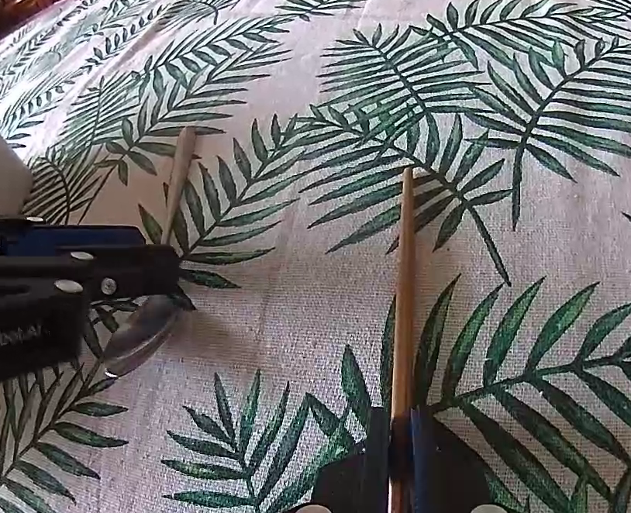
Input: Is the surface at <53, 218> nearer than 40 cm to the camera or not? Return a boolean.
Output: true
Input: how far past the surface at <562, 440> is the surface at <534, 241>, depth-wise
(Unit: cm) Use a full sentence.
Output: Relative to the surface at <562, 440>, the surface at <534, 241> is further back by 3.8 cm.
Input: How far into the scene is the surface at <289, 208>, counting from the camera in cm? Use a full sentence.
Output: Relative to the camera, the surface at <289, 208> sits at a depth of 18.6 cm.
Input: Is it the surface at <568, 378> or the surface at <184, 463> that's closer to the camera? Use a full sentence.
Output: Of the surface at <568, 378> and the surface at <184, 463>, nearest the camera position is the surface at <568, 378>.
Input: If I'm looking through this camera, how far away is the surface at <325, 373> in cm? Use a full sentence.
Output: From the lens, the surface at <325, 373> is about 14.2 cm away.
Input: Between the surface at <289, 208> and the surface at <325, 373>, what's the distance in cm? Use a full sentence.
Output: The real-world distance between the surface at <289, 208> and the surface at <325, 373> is approximately 7.1 cm.
